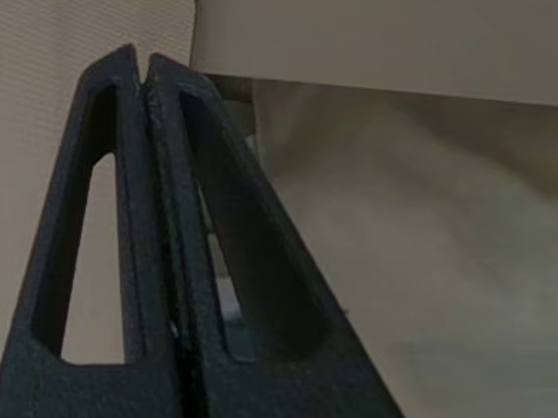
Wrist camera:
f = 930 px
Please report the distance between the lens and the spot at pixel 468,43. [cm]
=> About 49.4 cm.
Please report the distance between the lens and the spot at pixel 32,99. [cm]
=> About 49.7 cm.
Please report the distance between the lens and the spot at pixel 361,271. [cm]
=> About 77.7 cm.
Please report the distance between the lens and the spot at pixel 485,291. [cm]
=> About 78.9 cm.
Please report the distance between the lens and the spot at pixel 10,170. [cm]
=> About 53.8 cm.
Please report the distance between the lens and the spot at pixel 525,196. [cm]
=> About 78.3 cm.
